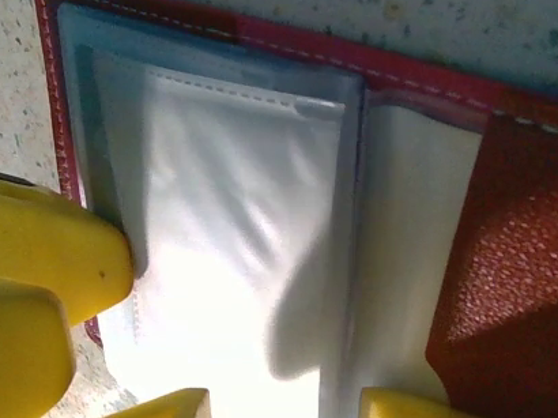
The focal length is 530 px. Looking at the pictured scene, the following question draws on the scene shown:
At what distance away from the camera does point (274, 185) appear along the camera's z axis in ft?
0.273

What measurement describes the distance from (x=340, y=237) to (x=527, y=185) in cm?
2.7

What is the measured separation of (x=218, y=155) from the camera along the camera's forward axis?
89 millimetres

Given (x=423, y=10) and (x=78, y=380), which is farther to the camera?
(x=78, y=380)

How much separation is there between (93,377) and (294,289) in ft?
0.450

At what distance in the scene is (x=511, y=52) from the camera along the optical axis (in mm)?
60

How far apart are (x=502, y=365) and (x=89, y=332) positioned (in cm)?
14.6

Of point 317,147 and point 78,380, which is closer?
point 317,147

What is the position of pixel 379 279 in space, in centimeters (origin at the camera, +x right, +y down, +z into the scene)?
(1.5, 1.1, 8.1)

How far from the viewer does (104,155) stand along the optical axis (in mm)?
115

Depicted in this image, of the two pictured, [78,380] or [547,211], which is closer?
[547,211]

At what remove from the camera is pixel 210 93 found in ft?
0.278

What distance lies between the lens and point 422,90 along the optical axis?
6.7 centimetres

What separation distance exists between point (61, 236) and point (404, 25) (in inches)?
3.16

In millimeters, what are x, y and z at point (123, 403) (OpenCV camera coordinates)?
(-55, 68, 185)

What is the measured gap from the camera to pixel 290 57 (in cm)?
7.6

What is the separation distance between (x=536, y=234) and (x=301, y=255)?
0.035 meters

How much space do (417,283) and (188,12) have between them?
2.28 inches

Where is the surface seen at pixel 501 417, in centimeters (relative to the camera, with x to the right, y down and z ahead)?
(3.2, 3.0, 7.5)

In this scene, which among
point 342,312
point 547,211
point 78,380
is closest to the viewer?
point 547,211

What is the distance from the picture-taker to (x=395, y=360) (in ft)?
0.279

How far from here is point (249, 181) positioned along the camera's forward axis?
8.7 centimetres

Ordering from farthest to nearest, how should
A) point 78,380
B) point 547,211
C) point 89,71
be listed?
point 78,380, point 89,71, point 547,211
